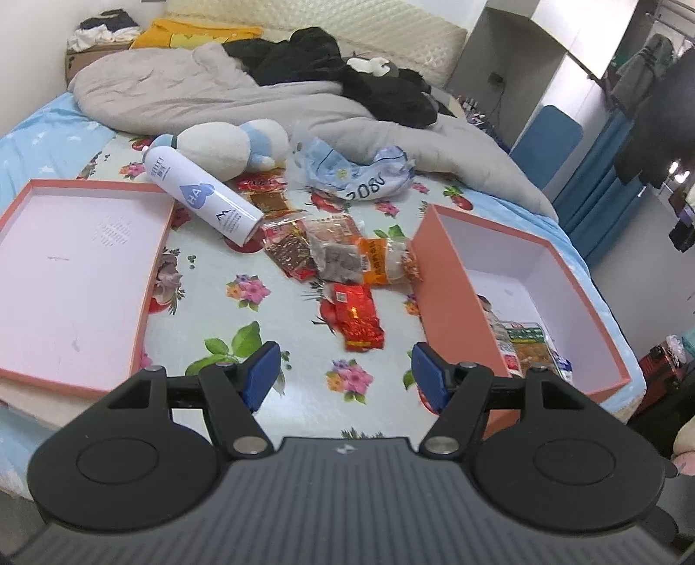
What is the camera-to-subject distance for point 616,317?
1822mm

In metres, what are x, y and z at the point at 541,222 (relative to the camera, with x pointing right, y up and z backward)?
(0.636, 0.166, -0.924)

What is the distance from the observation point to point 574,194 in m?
2.067

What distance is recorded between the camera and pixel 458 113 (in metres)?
1.543

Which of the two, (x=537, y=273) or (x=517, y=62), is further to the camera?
(x=517, y=62)

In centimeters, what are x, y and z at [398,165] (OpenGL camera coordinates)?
(10.7, 22.4, -64.8)

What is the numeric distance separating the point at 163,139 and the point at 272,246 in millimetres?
267

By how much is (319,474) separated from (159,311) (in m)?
0.373

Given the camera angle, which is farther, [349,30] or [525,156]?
[525,156]

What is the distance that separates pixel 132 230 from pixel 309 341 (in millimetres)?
314

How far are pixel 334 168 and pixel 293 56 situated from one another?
21.21 inches

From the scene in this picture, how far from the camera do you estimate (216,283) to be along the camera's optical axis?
409 mm

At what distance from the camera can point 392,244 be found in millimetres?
511

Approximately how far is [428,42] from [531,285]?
177.1 cm

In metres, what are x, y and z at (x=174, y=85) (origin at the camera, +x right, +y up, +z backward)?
(-0.485, 0.526, -0.708)

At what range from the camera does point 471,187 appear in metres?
0.886

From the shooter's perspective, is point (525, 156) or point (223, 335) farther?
point (525, 156)

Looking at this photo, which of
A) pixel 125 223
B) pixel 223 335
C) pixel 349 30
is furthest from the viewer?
pixel 349 30

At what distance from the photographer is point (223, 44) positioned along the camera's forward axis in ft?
3.215

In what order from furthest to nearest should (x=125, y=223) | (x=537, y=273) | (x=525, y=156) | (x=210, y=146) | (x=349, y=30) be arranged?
(x=525, y=156)
(x=349, y=30)
(x=537, y=273)
(x=210, y=146)
(x=125, y=223)

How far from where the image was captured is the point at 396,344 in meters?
0.437

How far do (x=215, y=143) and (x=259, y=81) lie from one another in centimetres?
51.1

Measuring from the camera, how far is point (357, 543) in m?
0.036
